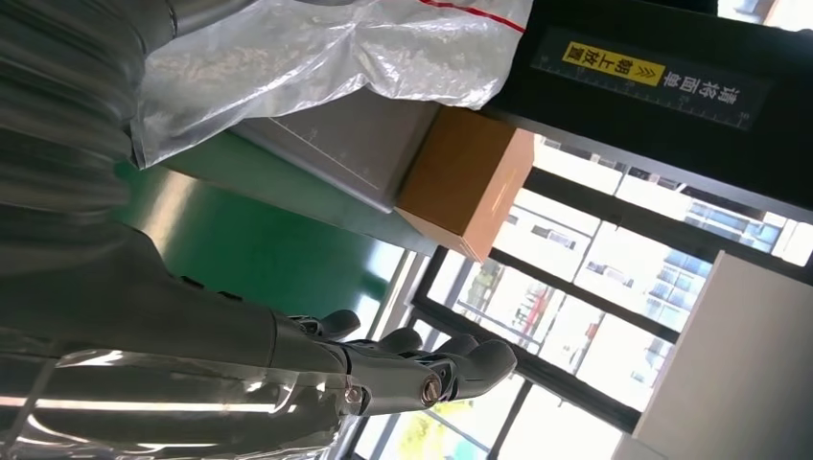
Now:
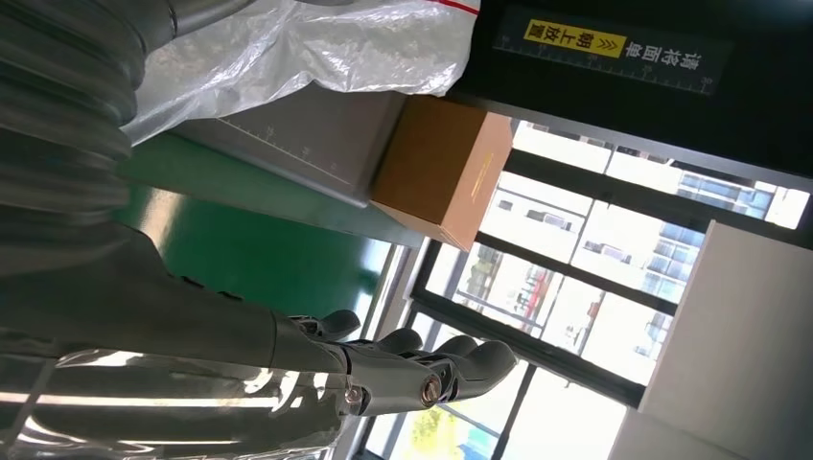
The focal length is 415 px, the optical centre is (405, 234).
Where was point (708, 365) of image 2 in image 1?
[705, 396]
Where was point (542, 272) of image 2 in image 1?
[543, 289]
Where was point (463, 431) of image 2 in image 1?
[451, 443]
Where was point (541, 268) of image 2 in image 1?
[542, 285]
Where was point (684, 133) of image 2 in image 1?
[716, 166]
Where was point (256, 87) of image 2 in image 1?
[314, 87]
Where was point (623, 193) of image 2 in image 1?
[632, 216]
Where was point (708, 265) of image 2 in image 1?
[714, 297]
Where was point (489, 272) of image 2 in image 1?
[489, 285]
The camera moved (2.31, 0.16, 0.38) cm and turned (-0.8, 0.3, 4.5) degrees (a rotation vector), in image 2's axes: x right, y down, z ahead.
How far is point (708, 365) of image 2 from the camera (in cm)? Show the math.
In image 1: (705, 396)
Lens distortion: small
With the camera's turn undone = (705, 396) rotated by (0.8, -0.3, -4.5) degrees = (712, 365)
Shift in x = 712 − 708 = 4 px, too small to triangulate
Estimated depth ≈ 235.5 cm
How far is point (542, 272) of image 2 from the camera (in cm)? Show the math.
In image 1: (543, 289)
Lens distortion: small
With the camera's turn undone = (543, 289) rotated by (0.8, -0.3, -4.5) degrees = (544, 272)
Shift in x = 544 − 542 = 2 px, too small to triangulate
Estimated depth ≈ 316.3 cm
